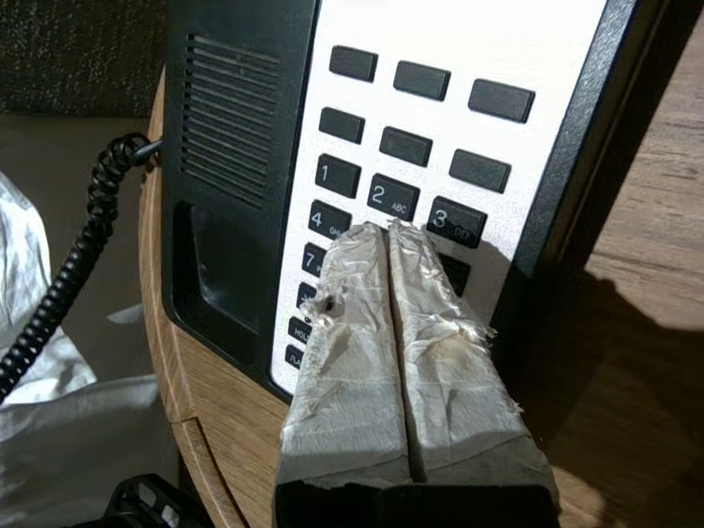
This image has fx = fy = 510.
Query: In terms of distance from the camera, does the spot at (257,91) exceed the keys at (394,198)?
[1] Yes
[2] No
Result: [1]
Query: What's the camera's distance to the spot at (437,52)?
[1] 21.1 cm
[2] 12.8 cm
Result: [2]
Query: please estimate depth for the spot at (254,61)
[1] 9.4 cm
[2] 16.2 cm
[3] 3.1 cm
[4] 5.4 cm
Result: [2]
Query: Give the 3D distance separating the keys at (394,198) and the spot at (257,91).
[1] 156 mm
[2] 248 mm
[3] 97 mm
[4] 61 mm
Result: [4]
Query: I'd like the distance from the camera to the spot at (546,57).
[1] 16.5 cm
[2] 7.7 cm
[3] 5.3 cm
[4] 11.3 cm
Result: [4]
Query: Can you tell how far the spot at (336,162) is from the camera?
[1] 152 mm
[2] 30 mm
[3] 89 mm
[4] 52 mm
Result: [1]
